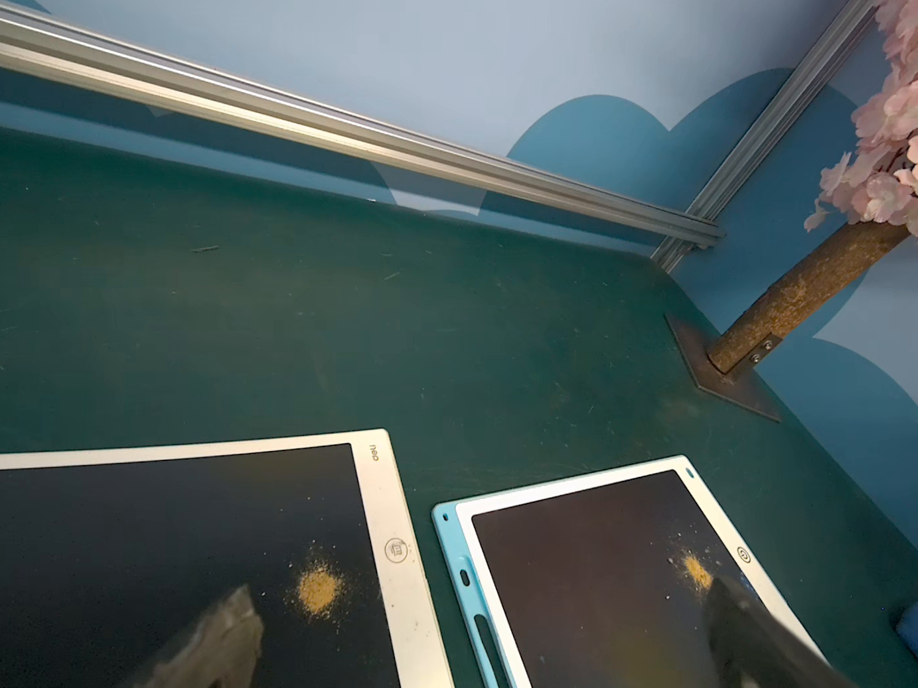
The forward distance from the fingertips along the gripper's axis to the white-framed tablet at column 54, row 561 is 6.4 centimetres.
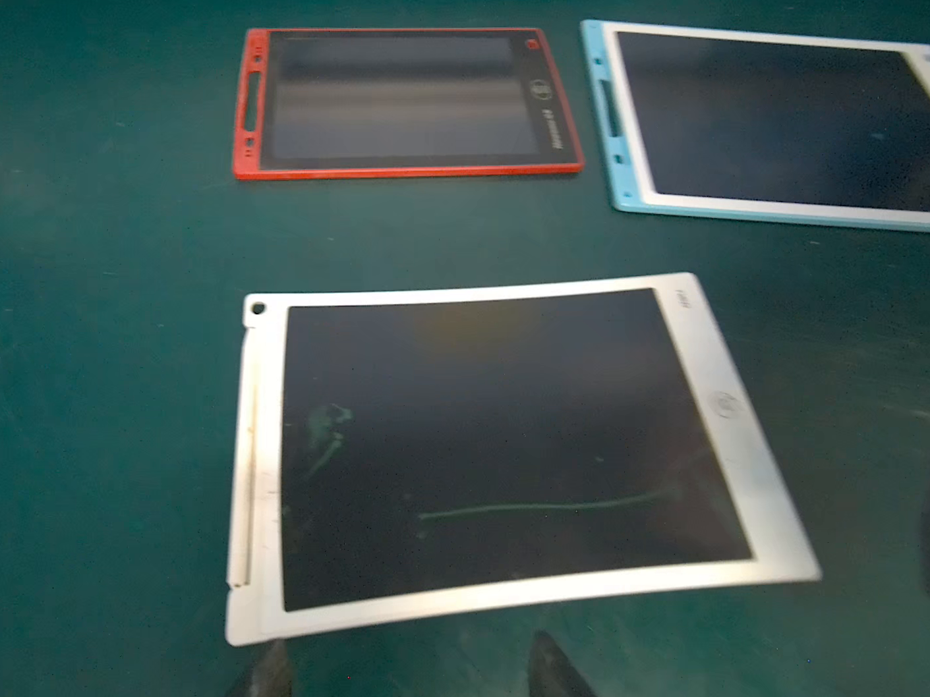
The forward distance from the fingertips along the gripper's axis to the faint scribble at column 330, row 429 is 11.6 centimetres.
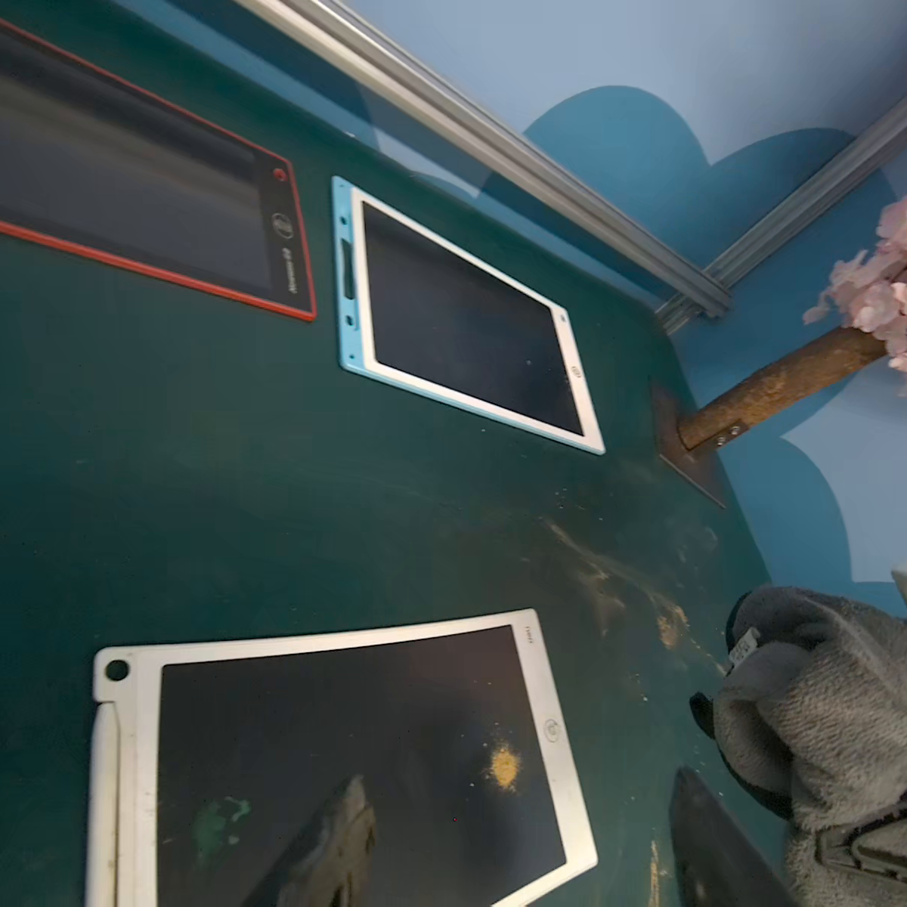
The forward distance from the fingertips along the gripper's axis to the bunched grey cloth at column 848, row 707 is 7.0 centimetres.
